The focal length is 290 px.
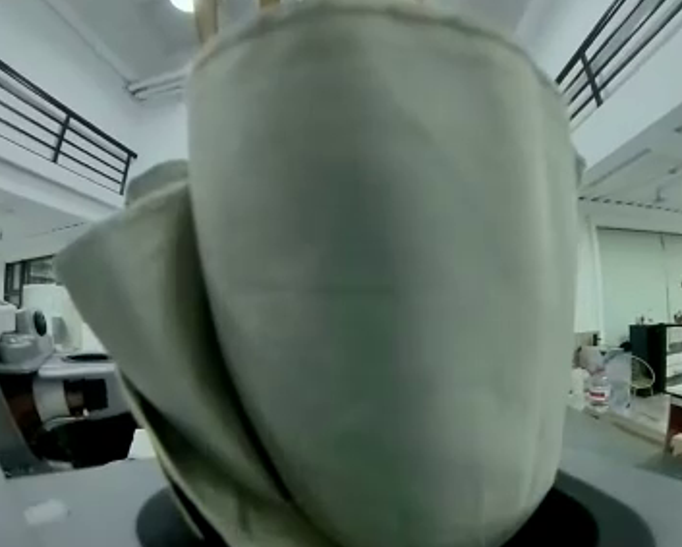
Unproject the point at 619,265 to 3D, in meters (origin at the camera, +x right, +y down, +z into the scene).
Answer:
(3.690, -0.179, 2.864)

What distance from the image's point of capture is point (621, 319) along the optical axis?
2744 mm

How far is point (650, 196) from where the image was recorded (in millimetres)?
2427

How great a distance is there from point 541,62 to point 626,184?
1.861 m

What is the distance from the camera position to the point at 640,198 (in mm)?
2564

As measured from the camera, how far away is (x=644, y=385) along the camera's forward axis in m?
1.983

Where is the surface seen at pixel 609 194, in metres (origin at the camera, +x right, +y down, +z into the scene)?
(3.386, -1.116, 2.768)

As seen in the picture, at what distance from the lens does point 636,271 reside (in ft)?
9.106

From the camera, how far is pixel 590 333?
2.781 meters

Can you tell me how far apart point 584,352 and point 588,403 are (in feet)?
2.158

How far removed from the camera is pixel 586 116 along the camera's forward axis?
6.787 feet

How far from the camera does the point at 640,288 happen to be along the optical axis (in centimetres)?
272.2
